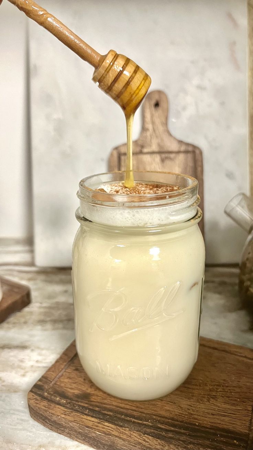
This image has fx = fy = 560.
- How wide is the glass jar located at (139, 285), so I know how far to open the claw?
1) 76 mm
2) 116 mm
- 1
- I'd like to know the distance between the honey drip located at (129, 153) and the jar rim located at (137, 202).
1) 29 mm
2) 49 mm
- 2
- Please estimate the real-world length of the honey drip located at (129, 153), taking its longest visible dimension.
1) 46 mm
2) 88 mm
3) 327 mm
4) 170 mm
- 1
